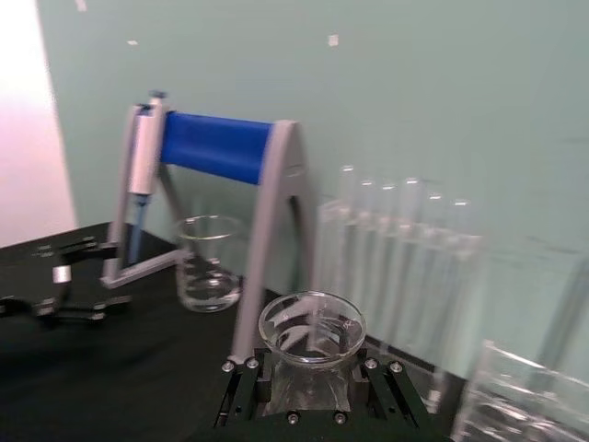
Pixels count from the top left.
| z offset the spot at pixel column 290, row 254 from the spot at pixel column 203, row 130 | 9 cm |
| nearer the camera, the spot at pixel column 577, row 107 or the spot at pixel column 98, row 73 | The spot at pixel column 577, row 107 |
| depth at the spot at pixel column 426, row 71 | 35 cm |
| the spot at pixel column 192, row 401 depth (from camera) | 36 cm |
